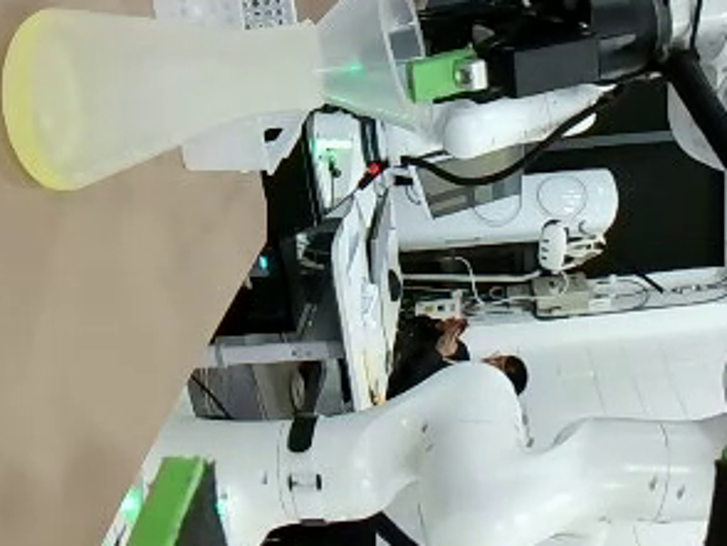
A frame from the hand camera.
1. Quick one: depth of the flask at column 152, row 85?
About 44.8 cm.
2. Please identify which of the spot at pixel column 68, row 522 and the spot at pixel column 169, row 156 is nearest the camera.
It's the spot at pixel column 68, row 522.
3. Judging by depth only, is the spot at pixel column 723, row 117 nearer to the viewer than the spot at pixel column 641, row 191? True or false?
True.
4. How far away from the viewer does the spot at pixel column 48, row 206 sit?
Its depth is about 50.0 cm.
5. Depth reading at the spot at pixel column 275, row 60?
45.2 cm or so.
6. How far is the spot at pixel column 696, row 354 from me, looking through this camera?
Estimated at 442.3 cm.
